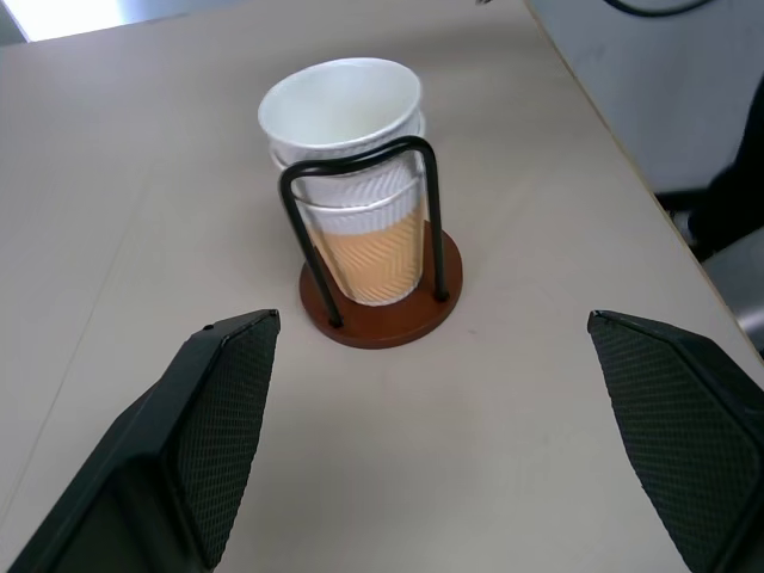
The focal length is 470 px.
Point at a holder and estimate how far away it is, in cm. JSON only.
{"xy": [356, 325], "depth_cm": 27.2}
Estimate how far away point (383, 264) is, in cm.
23.9
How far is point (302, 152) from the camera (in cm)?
19.7
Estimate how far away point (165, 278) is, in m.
0.334
